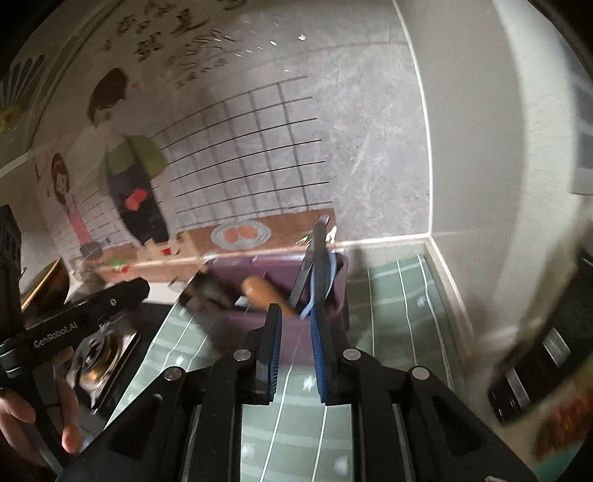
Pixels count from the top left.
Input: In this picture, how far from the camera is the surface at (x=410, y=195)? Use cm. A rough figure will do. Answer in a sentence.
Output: Relative to the camera, the surface at (x=410, y=195) sits at a depth of 29 centimetres.
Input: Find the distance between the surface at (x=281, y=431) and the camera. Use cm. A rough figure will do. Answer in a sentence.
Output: From the lens, the surface at (x=281, y=431) is about 18 centimetres away.
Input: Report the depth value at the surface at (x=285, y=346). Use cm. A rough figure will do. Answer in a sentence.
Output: The surface at (x=285, y=346) sits 22 centimetres from the camera.
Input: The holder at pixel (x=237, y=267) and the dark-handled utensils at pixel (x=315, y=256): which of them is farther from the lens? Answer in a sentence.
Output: Of the two, the holder at pixel (x=237, y=267) and the dark-handled utensils at pixel (x=315, y=256), the farther is the holder.
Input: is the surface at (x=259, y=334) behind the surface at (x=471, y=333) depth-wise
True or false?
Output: False
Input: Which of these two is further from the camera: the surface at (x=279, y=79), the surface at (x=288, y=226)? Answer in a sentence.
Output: Between the surface at (x=279, y=79) and the surface at (x=288, y=226), the object deeper in the scene is the surface at (x=288, y=226).
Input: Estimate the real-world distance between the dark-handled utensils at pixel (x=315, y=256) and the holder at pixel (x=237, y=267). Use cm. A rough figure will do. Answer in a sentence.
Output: Taking depth into account, the dark-handled utensils at pixel (x=315, y=256) and the holder at pixel (x=237, y=267) are 11 centimetres apart.
